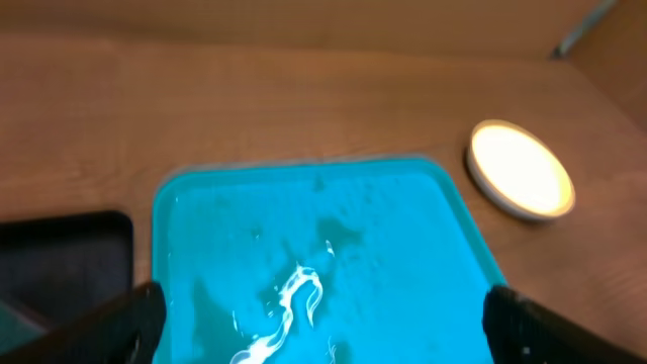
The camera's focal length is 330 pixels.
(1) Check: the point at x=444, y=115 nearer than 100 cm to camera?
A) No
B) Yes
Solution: B)
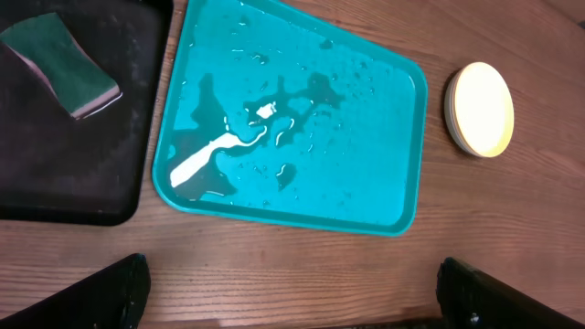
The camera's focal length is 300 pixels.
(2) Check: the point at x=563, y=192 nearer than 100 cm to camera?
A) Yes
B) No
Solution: A)
